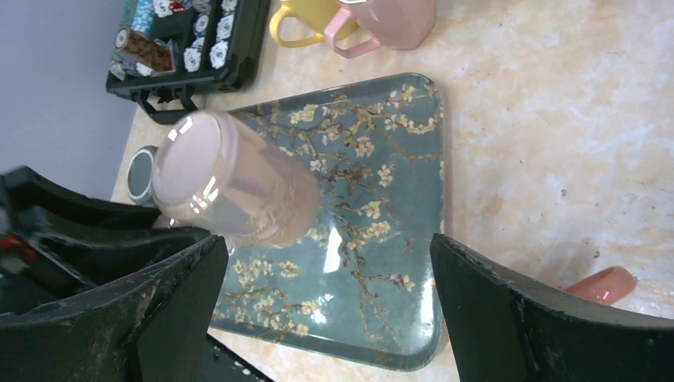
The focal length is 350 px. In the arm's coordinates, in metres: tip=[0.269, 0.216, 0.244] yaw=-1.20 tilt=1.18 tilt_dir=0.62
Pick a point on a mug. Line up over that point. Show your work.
Mug: at (239, 195)
Going straight down, the gripper lands at: (447, 261)
Offset right in the picture ≈ -0.090 m
Offset up in the picture ≈ 0.037 m
Picture right, in the arm's axes = (cos(yaw), sin(yaw)) = (cos(-1.20), sin(-1.20)) = (0.362, -0.932)
Picture up, in the arm's axes = (-sin(yaw), cos(yaw)) = (0.932, 0.362)
Move = offset right × picture right + offset up × picture up = -0.090 × (0.362, -0.932) + 0.037 × (0.932, 0.362) = (0.002, 0.097) m
Target = tip + move = (0.269, 0.216) + (0.002, 0.097) = (0.271, 0.313) m
Distance to move = √(0.002² + 0.097²) = 0.097 m
Lined up to begin with (within 0.02 m)? 0.097 ≥ 0.02, so no
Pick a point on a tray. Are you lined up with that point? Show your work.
Tray: at (382, 198)
Going straight down, the gripper lands at: (447, 261)
Offset right in the picture ≈ -0.063 m
Offset up in the picture ≈ 0.069 m
Picture right, in the arm's axes = (cos(yaw), sin(yaw)) = (cos(-1.20), sin(-1.20)) = (0.362, -0.932)
Picture up, in the arm's axes = (-sin(yaw), cos(yaw)) = (0.932, 0.362)
Move = offset right × picture right + offset up × picture up = -0.063 × (0.362, -0.932) + 0.069 × (0.932, 0.362) = (0.042, 0.084) m
Target = tip + move = (0.269, 0.216) + (0.042, 0.084) = (0.311, 0.300) m
Distance to move = √(0.042² + 0.084²) = 0.094 m
Lined up (within 0.02 m)? 0.094 ≥ 0.02, so no
